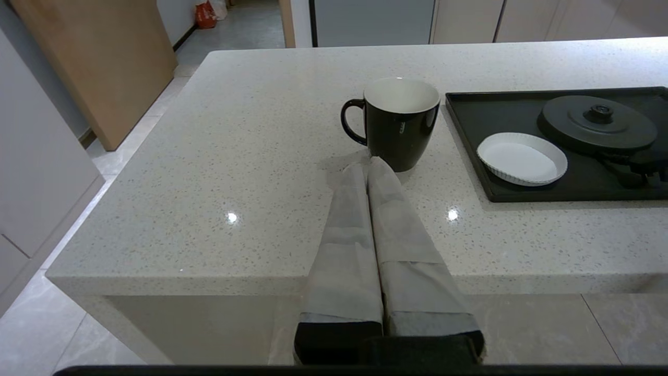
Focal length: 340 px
1. Can you tell if the mug at <398, 122> is more than 30 centimeters away from the camera? Return a boolean.
true
2. farther from camera: the surface at <146, 103> or the surface at <476, 181>?
surface at <146, 103>
3. how far apart the mug at <398, 122> and the surface at <36, 113>
In centimeters, please.
174
4. I want to know how far the surface at <36, 113> is from the camera. In centimeters, please.
143
5. Let me know the depth of the surface at <104, 344>. In centimeters, please.
122
6. depth of the surface at <417, 20>
In centimeters, please.
188
7. Range to the surface at <283, 177> (centimeters)?
46
